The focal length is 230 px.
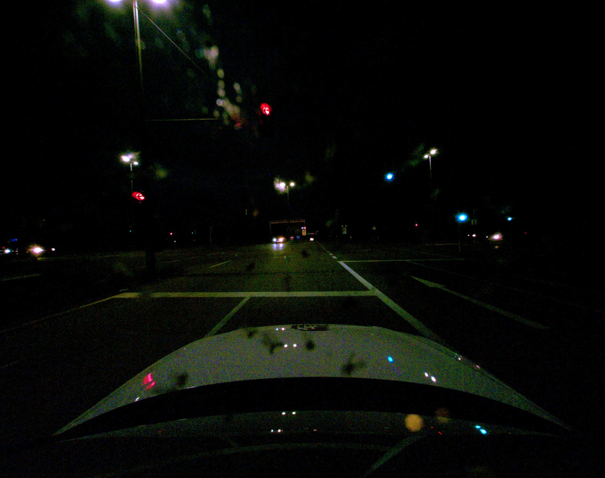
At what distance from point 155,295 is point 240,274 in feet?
11.4

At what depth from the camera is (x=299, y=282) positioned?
7681 millimetres

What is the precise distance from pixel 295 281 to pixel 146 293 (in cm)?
433

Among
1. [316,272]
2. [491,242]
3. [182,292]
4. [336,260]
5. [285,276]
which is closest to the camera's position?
[182,292]

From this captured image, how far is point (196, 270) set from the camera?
11.1 m

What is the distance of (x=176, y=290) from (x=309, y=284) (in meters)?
3.91

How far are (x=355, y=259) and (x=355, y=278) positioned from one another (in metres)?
6.43

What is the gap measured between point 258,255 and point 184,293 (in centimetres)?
1312

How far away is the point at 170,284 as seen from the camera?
25.9 feet

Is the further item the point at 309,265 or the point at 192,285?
the point at 309,265

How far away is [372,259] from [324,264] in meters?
3.52

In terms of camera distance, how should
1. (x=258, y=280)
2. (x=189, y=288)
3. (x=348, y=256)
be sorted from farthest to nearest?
(x=348, y=256) > (x=258, y=280) > (x=189, y=288)

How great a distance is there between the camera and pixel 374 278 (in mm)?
8046

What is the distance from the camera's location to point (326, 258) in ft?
51.2

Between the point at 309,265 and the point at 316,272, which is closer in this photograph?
the point at 316,272

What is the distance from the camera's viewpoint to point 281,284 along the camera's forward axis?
24.8 feet

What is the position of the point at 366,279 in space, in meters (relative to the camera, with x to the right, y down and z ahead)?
(2.18, 1.36, 7.92)

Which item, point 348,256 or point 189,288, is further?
point 348,256

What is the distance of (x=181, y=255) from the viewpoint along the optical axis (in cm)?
2251

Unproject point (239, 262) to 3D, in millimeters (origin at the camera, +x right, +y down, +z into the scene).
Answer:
(-3789, 1416, 14053)

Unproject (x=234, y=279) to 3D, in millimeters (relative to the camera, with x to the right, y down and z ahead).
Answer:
(-2477, 1443, 8505)

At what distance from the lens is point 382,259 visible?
14268 mm

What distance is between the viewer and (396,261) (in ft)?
41.7
